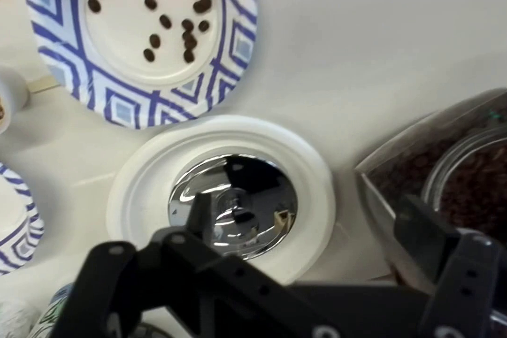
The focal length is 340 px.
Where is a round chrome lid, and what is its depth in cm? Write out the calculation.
Position in the image: (249, 187)
Opposite edges: (185, 173), (288, 232)
Apparent size = √((288 - 185)² + (232 - 173)²) = 119 px
Actual size ≈ 12.6 cm
Distance from the camera = focal length · actual size / apparent size = 340 · 12.6 / 119 = 36.0 cm
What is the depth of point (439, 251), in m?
0.126
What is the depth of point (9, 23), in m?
0.257
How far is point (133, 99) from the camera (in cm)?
26.5
